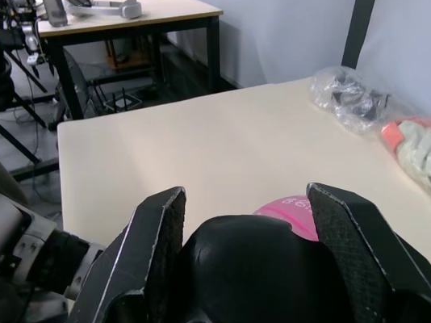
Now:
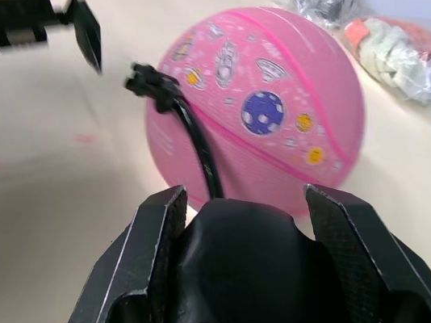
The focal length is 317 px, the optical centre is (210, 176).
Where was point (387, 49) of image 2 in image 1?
[423, 155]
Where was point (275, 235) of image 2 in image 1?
on the gripper
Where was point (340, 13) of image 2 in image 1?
[375, 114]
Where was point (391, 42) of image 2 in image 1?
[427, 147]
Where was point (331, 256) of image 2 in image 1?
on the gripper
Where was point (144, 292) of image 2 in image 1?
on the gripper
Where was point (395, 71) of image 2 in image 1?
out of view
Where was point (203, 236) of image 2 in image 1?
on the gripper
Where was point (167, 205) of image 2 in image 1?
on the gripper
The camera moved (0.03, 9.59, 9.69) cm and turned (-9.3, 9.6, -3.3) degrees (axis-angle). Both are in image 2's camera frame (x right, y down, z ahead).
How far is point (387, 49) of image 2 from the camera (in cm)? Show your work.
In image 1: (423, 155)
Lens distortion: too large to triangulate
Estimated depth ≈ 51.5 cm
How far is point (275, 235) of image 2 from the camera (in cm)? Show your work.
In image 1: it moves with the camera, so can't triangulate
Estimated depth ≈ 7.9 cm
